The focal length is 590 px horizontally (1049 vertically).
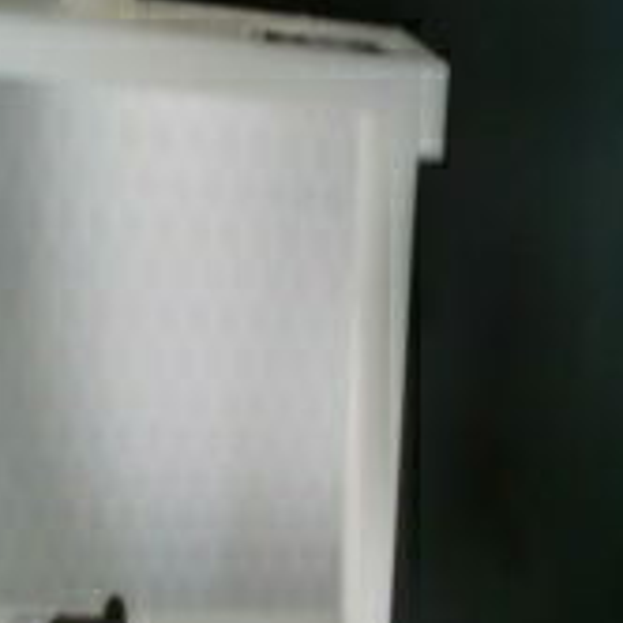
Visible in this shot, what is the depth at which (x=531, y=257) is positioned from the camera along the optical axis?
0.449 feet

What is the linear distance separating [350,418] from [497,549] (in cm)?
4.4

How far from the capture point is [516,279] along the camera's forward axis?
137 millimetres

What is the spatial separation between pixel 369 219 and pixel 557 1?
49 millimetres

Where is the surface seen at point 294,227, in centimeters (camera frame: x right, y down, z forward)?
(-0.4, -1.1, 13.4)

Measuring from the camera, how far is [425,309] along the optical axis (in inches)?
5.43

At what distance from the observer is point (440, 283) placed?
0.137 m

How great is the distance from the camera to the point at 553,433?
0.474 ft

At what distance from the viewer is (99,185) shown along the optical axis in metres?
0.131

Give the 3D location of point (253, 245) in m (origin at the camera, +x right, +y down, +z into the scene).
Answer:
(-0.013, -0.008, 0.134)

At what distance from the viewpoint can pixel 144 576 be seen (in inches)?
5.80

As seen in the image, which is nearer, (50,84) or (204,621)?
(50,84)

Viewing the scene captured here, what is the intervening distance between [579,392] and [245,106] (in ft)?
0.291

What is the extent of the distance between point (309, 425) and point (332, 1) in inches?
2.16

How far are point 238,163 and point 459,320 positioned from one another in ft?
0.181

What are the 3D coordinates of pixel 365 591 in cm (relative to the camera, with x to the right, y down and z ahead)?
(1.0, 2.8, 10.6)

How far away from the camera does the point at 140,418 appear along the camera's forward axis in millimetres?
140

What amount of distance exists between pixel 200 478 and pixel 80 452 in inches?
1.09

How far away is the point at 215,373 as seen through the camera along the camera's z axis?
0.139 m
